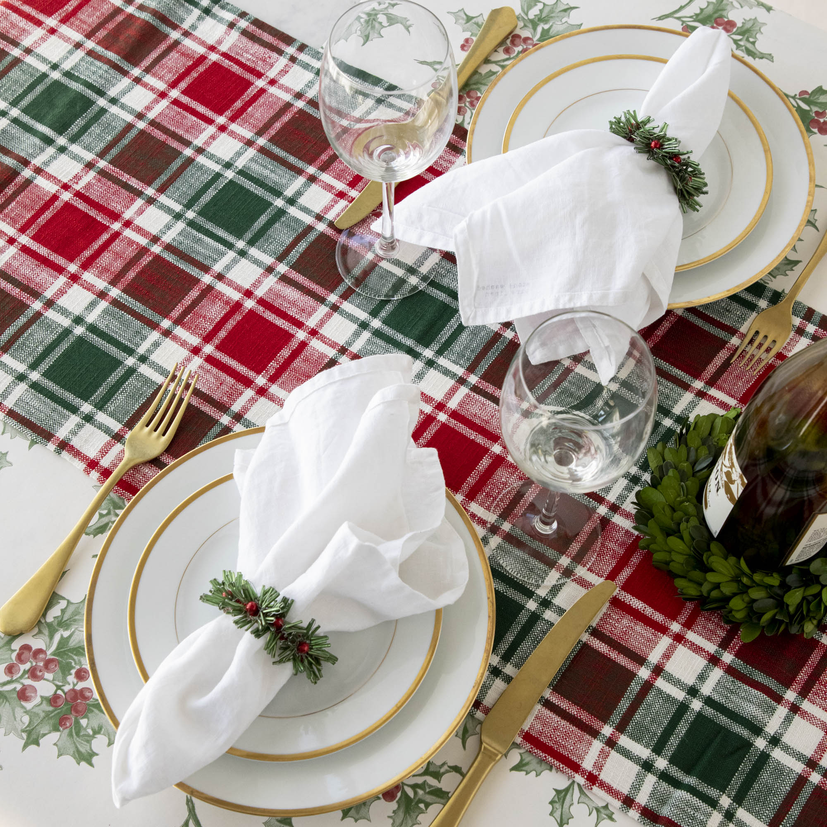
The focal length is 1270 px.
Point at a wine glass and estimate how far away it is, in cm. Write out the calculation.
Location: (570, 434)
Opposite edges: (531, 580), (600, 312)
Size in pixels = sqrt((600 - 531)^2 + (580 - 312)^2) = 277 px
Actual size ≈ 17.3 cm
Depth = focal length * actual size / size in pixels = 1270 * 17.3 / 277 = 79.3 cm
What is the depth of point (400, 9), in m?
0.873
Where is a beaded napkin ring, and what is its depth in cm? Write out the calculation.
Location: (272, 622)
Opposite edges: (211, 579), (333, 662)
Size in pixels = sqrt((333 - 211)^2 + (662 - 579)^2) = 148 px
Actual size ≈ 8.4 cm
Depth = focal length * actual size / size in pixels = 1270 * 8.4 / 148 = 72.1 cm
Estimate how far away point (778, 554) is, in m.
0.785
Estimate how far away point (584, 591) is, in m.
0.832
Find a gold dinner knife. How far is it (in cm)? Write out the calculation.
Location: (464, 72)
Opposite edges: (341, 229), (512, 9)
Size in pixels = sqrt((512 - 341)^2 + (229 - 9)^2) = 279 px
Actual size ≈ 22.9 cm
Depth = focal length * actual size / size in pixels = 1270 * 22.9 / 279 = 104.2 cm
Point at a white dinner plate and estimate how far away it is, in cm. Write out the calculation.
Location: (312, 772)
Opposite edges: (94, 570), (445, 739)
Size in pixels = sqrt((445 - 94)^2 + (739 - 570)^2) = 390 px
Actual size ≈ 23.4 cm
Depth = focal length * actual size / size in pixels = 1270 * 23.4 / 390 = 76.2 cm
